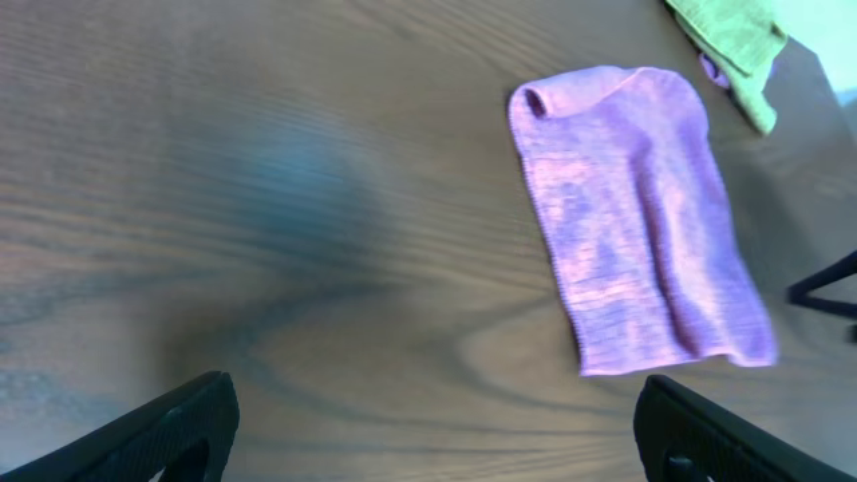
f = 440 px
Give me the side offset to the purple cloth seen at [608, 122], measured from the fingertips. I need it in cm.

Right: 15.9 cm

Is the purple cloth seen at [608, 122] still farther away than 40 cm along the line the tool tip is pointing? Answer yes or no.

No

